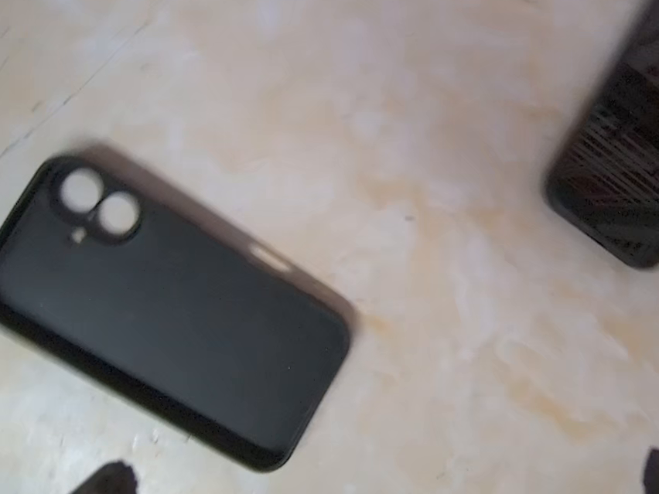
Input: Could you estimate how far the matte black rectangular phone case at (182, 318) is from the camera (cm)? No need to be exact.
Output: approx. 23cm
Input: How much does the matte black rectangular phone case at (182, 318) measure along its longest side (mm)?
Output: approx. 155mm
